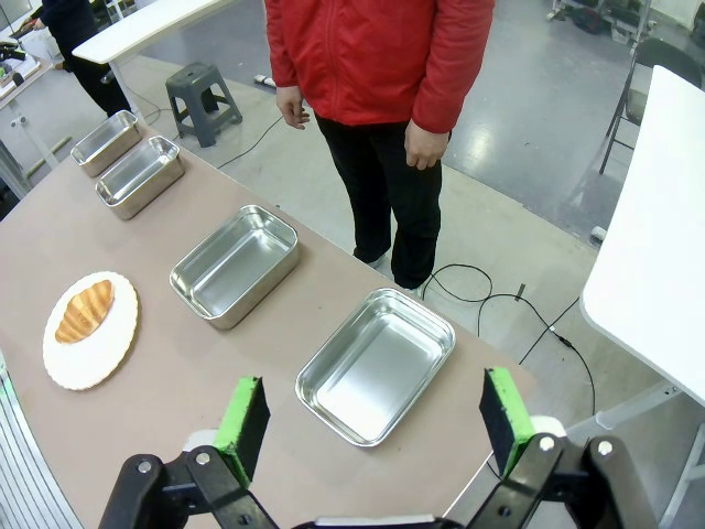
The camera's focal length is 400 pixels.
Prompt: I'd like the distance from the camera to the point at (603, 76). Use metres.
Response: 2.35m

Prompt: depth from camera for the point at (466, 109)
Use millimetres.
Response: 2193mm

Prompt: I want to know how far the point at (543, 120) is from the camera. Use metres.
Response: 2.09m

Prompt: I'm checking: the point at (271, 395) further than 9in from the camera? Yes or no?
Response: Yes

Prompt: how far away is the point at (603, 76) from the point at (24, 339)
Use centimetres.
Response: 350cm

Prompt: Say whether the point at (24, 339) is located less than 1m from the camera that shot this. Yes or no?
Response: Yes

